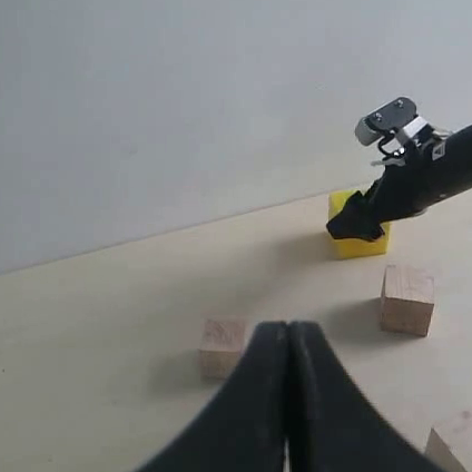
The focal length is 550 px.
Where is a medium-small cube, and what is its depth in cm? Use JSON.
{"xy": [224, 341], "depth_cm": 51.0}
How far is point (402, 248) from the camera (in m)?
0.69
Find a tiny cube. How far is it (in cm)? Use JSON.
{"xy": [406, 294], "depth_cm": 55.2}
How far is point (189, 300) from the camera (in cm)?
60.9
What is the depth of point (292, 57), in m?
0.64
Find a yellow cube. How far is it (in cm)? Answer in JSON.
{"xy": [352, 247], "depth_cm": 65.4}
